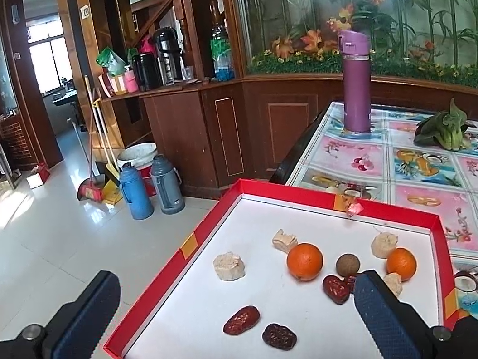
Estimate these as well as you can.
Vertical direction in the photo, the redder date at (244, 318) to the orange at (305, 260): up.
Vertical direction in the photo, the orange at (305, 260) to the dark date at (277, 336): down.
